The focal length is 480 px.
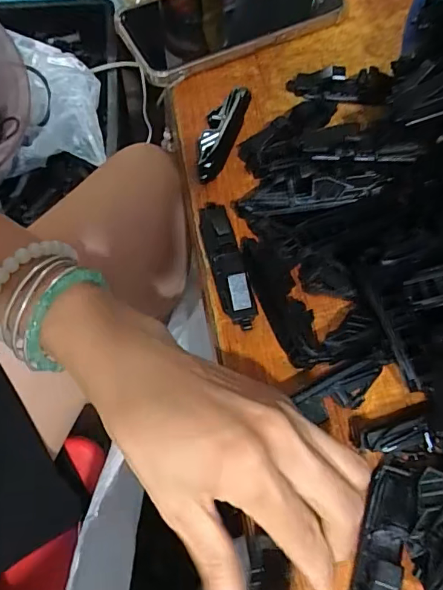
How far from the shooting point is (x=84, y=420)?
0.420m

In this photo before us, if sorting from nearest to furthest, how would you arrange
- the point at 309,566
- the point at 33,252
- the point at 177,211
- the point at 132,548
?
the point at 309,566 < the point at 33,252 < the point at 177,211 < the point at 132,548

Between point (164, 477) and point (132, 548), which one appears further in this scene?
point (132, 548)

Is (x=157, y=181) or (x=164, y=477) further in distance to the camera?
(x=157, y=181)

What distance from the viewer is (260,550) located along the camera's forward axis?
0.692 ft

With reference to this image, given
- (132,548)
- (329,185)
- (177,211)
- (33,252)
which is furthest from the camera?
(132,548)

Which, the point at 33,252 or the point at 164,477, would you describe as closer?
the point at 164,477

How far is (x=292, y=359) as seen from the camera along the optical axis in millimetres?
256

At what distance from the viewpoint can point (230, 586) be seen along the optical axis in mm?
186

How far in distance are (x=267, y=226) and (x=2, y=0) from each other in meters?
0.855

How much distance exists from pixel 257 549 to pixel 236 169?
0.743 ft

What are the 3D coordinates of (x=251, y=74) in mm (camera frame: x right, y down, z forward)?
(21, -159, 350)

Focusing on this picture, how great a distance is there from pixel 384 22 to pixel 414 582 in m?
0.389

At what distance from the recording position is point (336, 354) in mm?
249

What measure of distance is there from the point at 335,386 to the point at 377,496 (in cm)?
5.4

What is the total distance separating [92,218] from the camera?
0.329 metres

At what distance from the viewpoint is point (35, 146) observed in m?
0.711

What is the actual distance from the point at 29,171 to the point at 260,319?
586mm

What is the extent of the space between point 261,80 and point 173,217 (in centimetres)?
11.9

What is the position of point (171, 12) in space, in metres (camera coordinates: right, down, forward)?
(-0.051, -0.290, 0.495)

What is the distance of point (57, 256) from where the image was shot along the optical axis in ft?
0.803

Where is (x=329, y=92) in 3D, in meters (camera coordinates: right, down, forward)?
(0.076, -0.143, 0.343)

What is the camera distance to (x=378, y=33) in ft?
1.253
